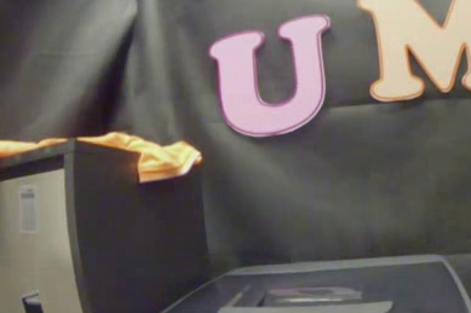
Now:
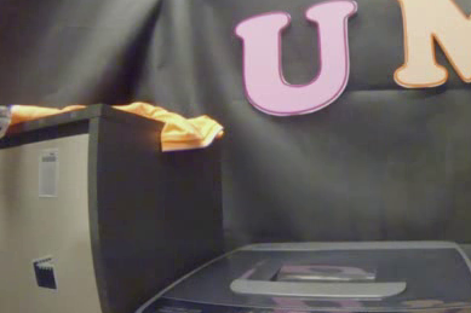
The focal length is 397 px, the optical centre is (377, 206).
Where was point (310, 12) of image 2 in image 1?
[283, 29]
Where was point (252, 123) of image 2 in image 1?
[231, 145]
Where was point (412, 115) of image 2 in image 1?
[391, 128]
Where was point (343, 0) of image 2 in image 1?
[315, 15]
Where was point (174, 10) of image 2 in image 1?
[148, 32]
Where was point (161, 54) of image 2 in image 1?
[137, 79]
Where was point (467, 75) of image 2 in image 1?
[444, 85]
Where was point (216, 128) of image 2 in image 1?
[193, 155]
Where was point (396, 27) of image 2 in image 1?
[370, 40]
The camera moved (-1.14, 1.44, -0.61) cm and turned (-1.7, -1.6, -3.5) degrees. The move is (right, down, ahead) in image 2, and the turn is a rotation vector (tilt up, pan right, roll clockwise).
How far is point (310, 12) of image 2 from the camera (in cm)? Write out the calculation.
In image 1: (283, 29)
Lens distortion: too large to triangulate
Depth by eye ≈ 85.0 cm
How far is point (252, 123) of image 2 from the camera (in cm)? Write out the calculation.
In image 1: (231, 145)
Lens distortion: too large to triangulate
Depth by eye ≈ 90.1 cm
